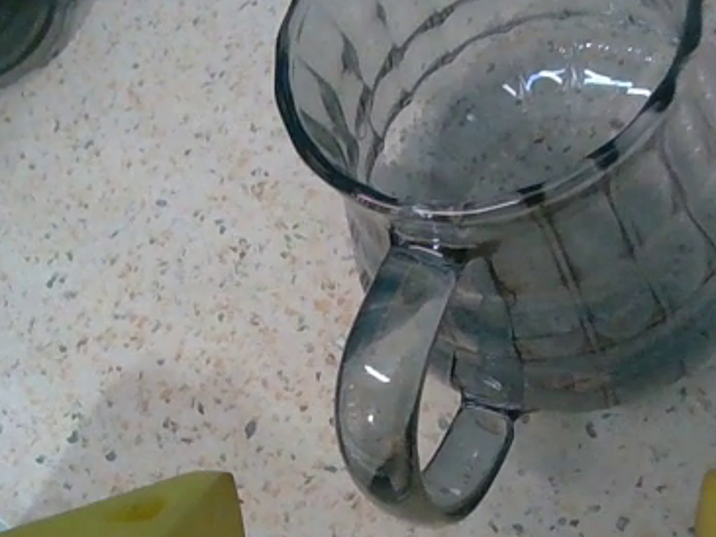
- Which has the lower depth value, the point at x=71, y=75 or the point at x=603, y=481?
- The point at x=603, y=481
- How much is the distance from the point at x=85, y=481 to the point at x=312, y=230 (centimetres)? Round it. Spell it out.
- Ten centimetres
- Can you tell if the point at x=312, y=230 is closer to the camera than the point at x=581, y=212? Reply YES or NO.
- NO
- What's the distance to the point at x=255, y=422 from the camera position (centimetres)? Round it. Spell it out.
- Twenty-three centimetres
- How far do you reckon the point at x=255, y=422 is from the point at x=603, y=481 (centimetres)? Round it. Spell it out.
- Ten centimetres
- Measure the point at x=169, y=204 to the point at x=581, y=212, straight line. (Unit: centimetres) Round it. Spell it out.
- Eighteen centimetres
- Camera-to-point at x=169, y=204 range (centimetres)? Round it. Spell it out.
- Twenty-seven centimetres
- How far from the camera would you say the point at x=85, y=481 is (centimetres)? Round it. Spell it out.
- Twenty-five centimetres
